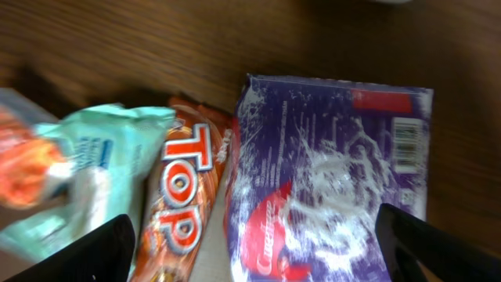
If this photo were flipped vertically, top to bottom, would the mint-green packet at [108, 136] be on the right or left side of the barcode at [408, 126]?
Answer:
Left
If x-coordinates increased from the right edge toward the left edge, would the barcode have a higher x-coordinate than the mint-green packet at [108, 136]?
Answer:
No
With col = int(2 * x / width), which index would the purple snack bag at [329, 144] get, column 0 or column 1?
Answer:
Column 1
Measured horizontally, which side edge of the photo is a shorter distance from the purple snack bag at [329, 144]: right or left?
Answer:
Right
